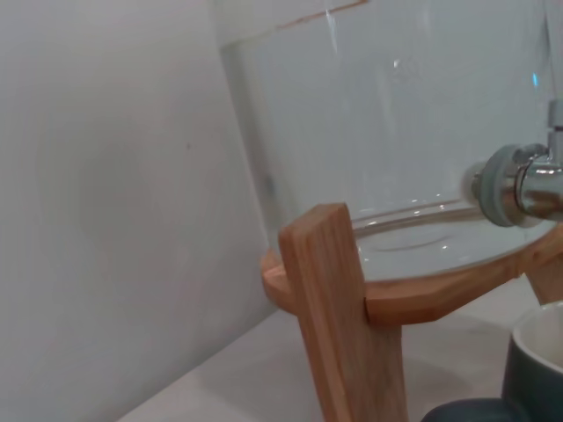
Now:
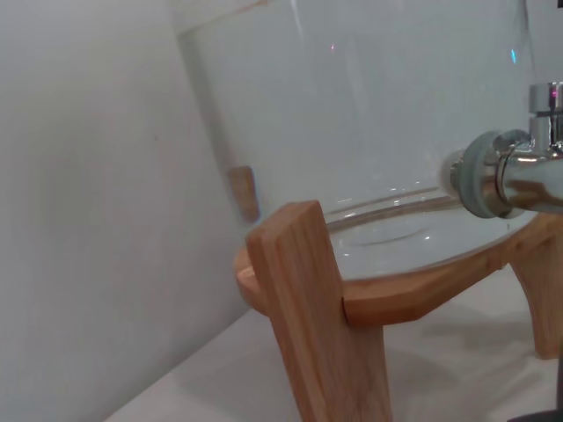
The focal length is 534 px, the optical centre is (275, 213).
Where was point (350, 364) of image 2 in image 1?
[370, 360]
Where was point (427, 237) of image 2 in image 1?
[445, 246]
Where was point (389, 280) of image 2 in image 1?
[410, 282]
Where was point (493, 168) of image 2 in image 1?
[512, 179]
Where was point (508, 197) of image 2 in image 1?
[526, 206]
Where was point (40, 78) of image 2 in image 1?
[84, 84]
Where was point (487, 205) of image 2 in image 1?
[506, 213]
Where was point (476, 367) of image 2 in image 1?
[490, 378]
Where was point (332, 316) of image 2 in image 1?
[355, 313]
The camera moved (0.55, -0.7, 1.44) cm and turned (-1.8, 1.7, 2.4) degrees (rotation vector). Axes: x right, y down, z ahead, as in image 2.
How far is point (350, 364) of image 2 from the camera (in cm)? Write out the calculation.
Same point in image 1: (370, 360)
Lens distortion: small
Without the rotation = (370, 360) rotated by (1.8, -1.7, -2.4) degrees = (359, 338)
Disparity in y = 338 - 364 = -26 px
Pixels from centre = 338 - 213 = 125 px
Depth = (focal length × move down - pixels from centre × move ahead) / disparity = (534 × (-0.7) - 125 × 1.44) / (-26) = (-373.8 - 180) / (-26) = -553.8 / (-26) = 21.3 cm
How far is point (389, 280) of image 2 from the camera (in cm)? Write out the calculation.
Same point in image 1: (410, 282)
Lens distortion: small
Without the rotation = (410, 282) rotated by (1.8, -1.7, -2.4) degrees = (395, 259)
Disparity in y = 259 - 280 = -21 px
Pixels from centre = 259 - 213 = 46 px
Depth = (focal length × move down - pixels from centre × move ahead) / disparity = (534 × (-0.7) - 46 × 1.44) / (-21) = (-373.8 - 66.24) / (-21) = -440.04 / (-21) = 21.0 cm
